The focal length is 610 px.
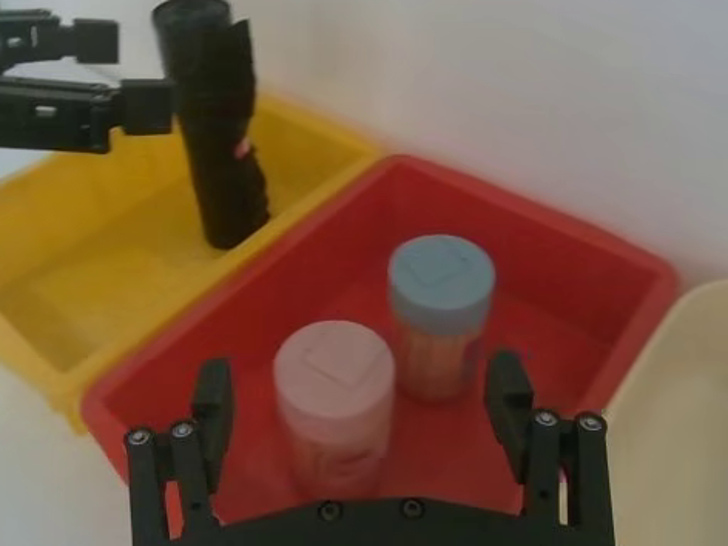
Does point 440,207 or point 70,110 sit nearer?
point 70,110

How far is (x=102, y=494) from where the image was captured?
0.986 ft

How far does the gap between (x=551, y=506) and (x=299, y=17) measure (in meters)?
0.381

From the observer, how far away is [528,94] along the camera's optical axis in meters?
0.348

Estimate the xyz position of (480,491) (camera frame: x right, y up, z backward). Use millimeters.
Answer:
(56, -106, -303)

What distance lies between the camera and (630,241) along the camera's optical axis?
359 millimetres

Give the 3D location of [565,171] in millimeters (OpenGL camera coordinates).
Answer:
(119, 60, -362)

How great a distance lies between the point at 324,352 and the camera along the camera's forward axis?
0.258 metres

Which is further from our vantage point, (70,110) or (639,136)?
(639,136)

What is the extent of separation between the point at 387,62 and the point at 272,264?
168 millimetres

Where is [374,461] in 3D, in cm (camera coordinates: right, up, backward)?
(0.4, -8.3, -27.2)

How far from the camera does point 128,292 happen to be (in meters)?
0.392

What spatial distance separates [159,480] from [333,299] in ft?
0.824

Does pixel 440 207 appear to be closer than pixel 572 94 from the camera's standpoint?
No

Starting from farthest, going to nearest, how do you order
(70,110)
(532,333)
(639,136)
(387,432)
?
(532,333) > (639,136) > (387,432) > (70,110)

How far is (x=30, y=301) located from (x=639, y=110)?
0.383m

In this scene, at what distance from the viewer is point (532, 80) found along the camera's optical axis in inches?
13.46

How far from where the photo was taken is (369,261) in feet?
1.324

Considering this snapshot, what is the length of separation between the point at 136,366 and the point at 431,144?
0.245 metres

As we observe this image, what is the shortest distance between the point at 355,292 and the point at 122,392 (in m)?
0.165

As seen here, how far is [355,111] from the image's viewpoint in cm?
43.9

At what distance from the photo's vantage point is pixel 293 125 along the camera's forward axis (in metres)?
0.430

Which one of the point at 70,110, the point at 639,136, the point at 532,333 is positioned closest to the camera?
the point at 70,110
